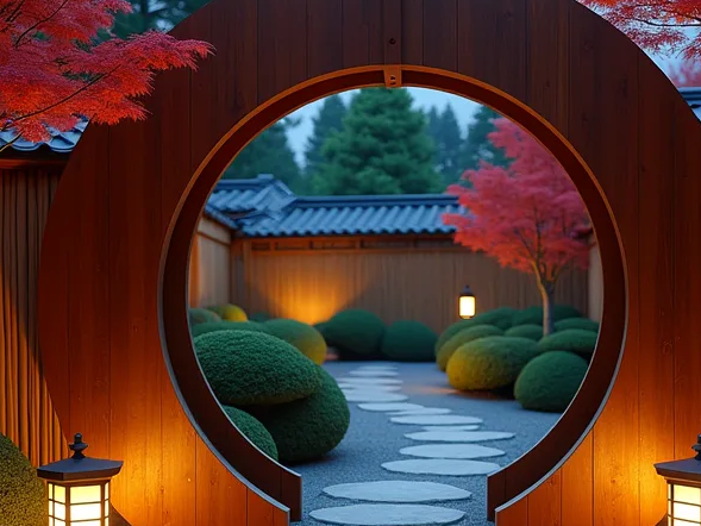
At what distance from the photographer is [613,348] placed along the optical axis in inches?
227

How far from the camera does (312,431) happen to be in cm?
835

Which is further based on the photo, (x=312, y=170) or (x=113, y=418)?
(x=312, y=170)

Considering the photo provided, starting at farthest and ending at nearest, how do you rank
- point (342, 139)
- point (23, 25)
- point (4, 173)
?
point (342, 139), point (4, 173), point (23, 25)

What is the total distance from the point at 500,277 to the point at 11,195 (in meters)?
14.5

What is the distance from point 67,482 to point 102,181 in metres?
1.66

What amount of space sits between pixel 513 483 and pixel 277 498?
1420mm

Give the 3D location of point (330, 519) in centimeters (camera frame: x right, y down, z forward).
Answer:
(-12, 158, 626)

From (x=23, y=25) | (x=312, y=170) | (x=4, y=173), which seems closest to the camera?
(x=23, y=25)

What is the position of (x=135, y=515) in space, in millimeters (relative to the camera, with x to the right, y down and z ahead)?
(-1165, 1371, 5538)

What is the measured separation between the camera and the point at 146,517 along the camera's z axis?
553cm

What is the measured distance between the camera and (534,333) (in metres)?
15.6

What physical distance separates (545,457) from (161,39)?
3.21 m

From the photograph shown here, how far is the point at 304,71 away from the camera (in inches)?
217

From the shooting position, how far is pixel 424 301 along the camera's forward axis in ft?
66.3

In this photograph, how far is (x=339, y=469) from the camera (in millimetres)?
8171

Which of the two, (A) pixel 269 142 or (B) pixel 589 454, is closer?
(B) pixel 589 454

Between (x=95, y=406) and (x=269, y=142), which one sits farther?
(x=269, y=142)

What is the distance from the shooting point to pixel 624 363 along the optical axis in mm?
5371

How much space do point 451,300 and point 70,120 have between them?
1552cm

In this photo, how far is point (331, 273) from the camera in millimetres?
20627

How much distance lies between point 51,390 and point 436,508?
255cm

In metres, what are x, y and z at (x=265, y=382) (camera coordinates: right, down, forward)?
(-0.66, 0.94, 8.02)
